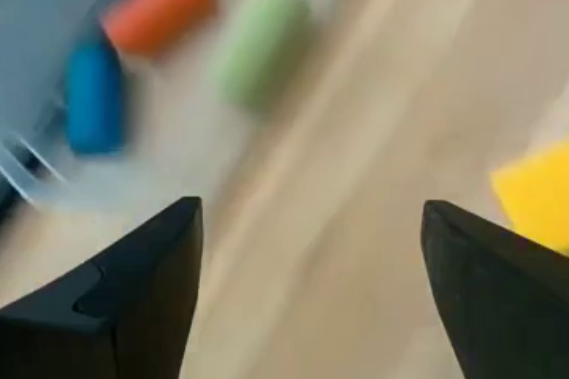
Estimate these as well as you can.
Question: The gripper tips — how far from the yellow block at 563,197?
(A) 25.6 cm
(B) 9.3 cm
(C) 15.5 cm
Answer: (B) 9.3 cm

